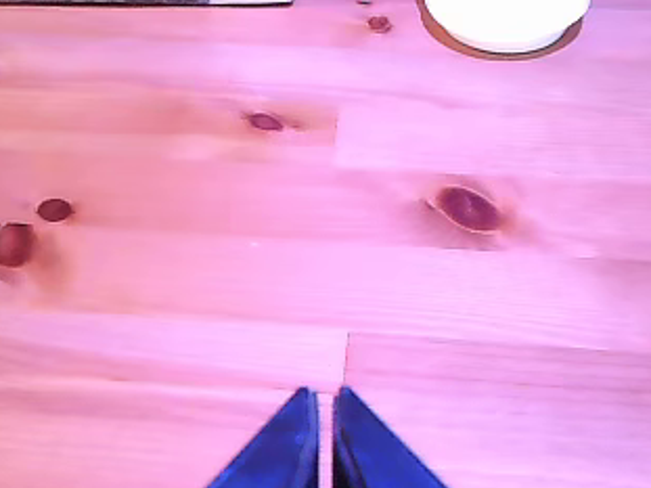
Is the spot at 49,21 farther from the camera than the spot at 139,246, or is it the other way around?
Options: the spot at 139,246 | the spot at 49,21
the spot at 49,21
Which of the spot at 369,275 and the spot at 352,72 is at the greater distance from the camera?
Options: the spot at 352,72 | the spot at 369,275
the spot at 352,72
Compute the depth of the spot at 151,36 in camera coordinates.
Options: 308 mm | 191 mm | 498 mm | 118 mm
498 mm
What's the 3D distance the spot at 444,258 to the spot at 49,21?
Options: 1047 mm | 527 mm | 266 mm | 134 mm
266 mm
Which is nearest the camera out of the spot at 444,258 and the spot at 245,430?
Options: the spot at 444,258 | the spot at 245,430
the spot at 245,430
